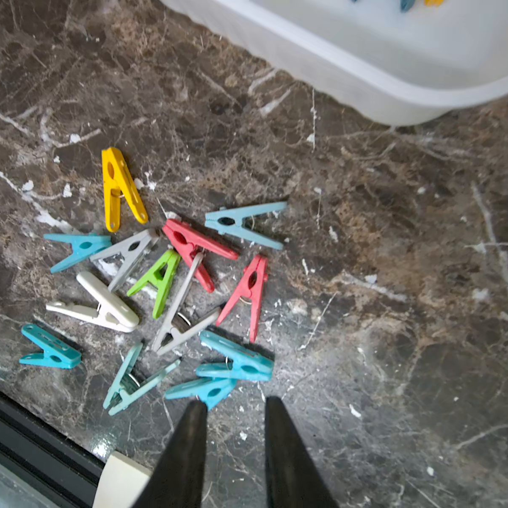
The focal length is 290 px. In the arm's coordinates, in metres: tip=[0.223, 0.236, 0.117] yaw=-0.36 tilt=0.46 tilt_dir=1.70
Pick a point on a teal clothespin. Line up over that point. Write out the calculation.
Teal clothespin: at (87, 244)
Where the gripper would land: (271, 319)
Gap right in the image ≈ -0.142 m
Gap up in the image ≈ 0.048 m
Image right, in the arm's axes = (cos(yaw), sin(yaw)) = (cos(-0.36), sin(-0.36)) = (0.936, -0.352)
Image up, in the arm's axes = (-sin(yaw), cos(yaw)) = (0.352, 0.936)
Move = gap right · image right + gap up · image up = -0.142 · (0.936, -0.352) + 0.048 · (0.352, 0.936) = (-0.116, 0.095) m
New position = tip + move = (0.223, 0.236) + (-0.116, 0.095) = (0.107, 0.331) m
Distance to move = √((-0.116)² + 0.095²) = 0.150 m
Lined up already (within 0.02 m)? 0.150 ≥ 0.02, so no
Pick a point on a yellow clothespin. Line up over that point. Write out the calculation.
Yellow clothespin: at (118, 182)
Where the gripper would land: (271, 319)
Gap right in the image ≈ -0.110 m
Gap up in the image ≈ 0.090 m
Image right, in the arm's axes = (cos(yaw), sin(yaw)) = (cos(-0.36), sin(-0.36)) = (0.936, -0.352)
Image up, in the arm's axes = (-sin(yaw), cos(yaw)) = (0.352, 0.936)
Move = gap right · image right + gap up · image up = -0.110 · (0.936, -0.352) + 0.090 · (0.352, 0.936) = (-0.071, 0.123) m
New position = tip + move = (0.223, 0.236) + (-0.071, 0.123) = (0.152, 0.359) m
Distance to move = √((-0.071)² + 0.123²) = 0.142 m
Lined up already (within 0.02 m)? 0.142 ≥ 0.02, so no
